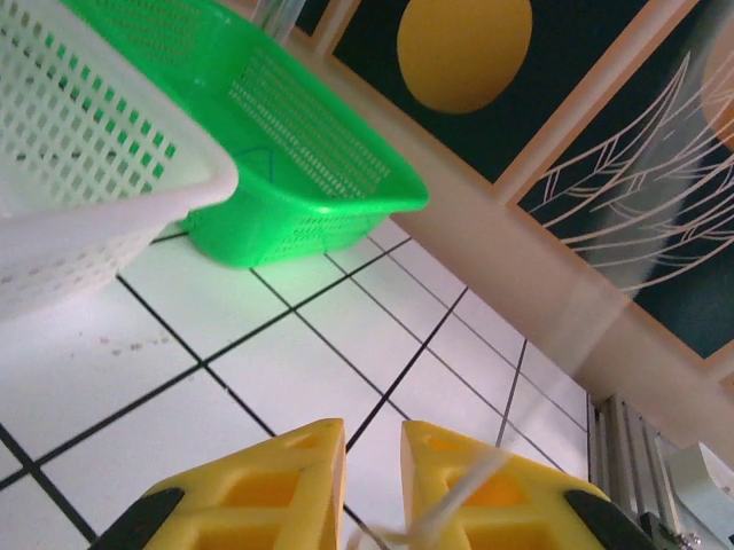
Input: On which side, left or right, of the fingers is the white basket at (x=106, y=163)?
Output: Left.
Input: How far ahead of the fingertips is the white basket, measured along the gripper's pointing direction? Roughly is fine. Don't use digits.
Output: Twenty centimetres.
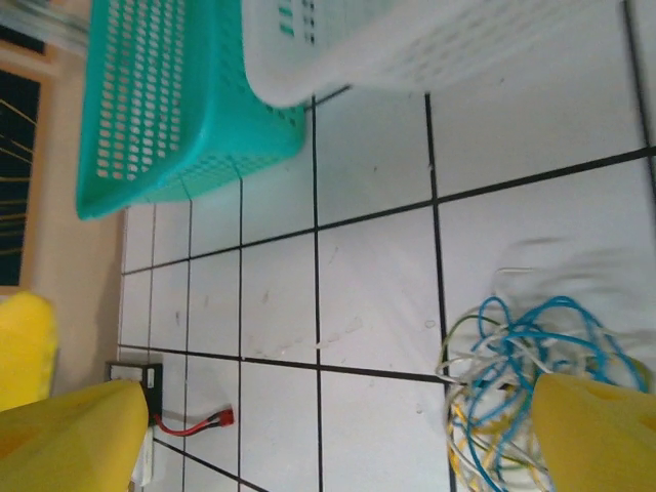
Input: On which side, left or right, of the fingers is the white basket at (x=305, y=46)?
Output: Left.
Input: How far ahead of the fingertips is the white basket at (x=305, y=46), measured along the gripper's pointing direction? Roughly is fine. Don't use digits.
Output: Sixteen centimetres.
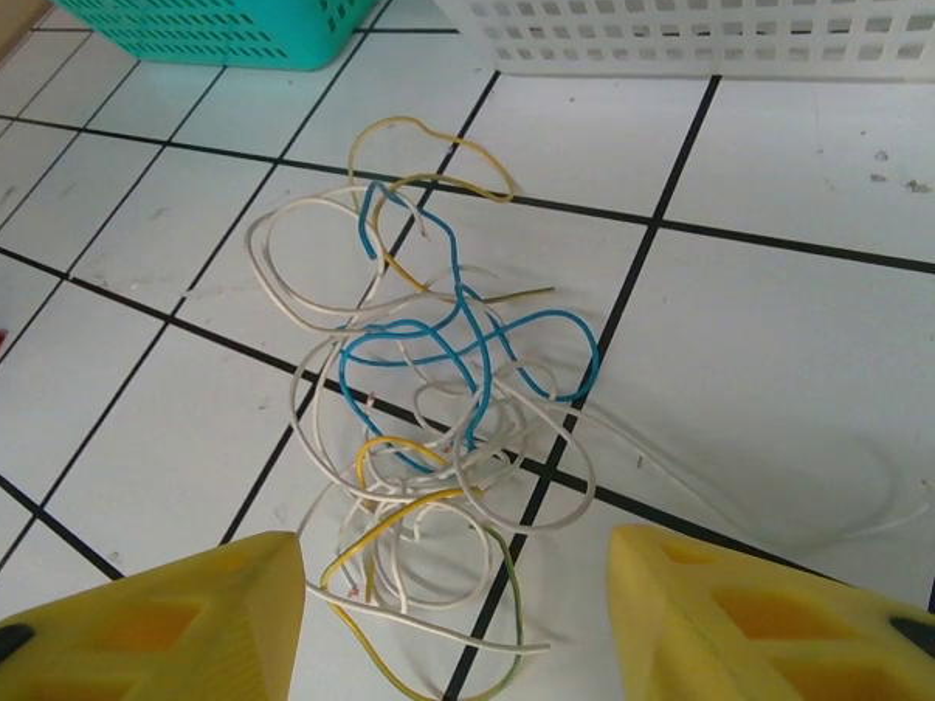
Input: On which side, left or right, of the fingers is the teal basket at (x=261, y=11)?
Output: Left.
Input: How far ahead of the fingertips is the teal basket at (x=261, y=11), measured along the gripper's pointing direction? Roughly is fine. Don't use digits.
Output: Twenty-eight centimetres.
